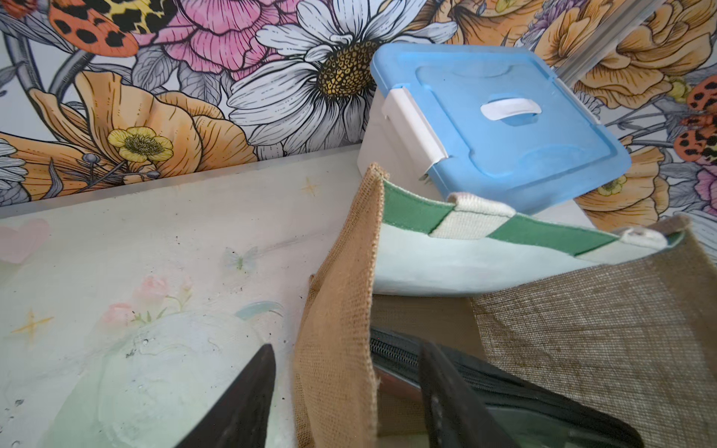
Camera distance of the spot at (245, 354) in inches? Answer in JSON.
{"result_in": 11.1}
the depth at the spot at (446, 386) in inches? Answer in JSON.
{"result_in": 2.8}
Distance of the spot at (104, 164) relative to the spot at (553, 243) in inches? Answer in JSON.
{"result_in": 19.0}
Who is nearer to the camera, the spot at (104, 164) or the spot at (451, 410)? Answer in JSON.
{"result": "spot at (451, 410)"}
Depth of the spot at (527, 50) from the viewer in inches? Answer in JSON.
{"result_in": 16.5}
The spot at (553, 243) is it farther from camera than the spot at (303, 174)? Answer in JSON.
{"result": false}
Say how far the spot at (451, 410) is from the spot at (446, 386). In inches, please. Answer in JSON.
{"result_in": 0.2}
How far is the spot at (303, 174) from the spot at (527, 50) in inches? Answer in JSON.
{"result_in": 16.6}
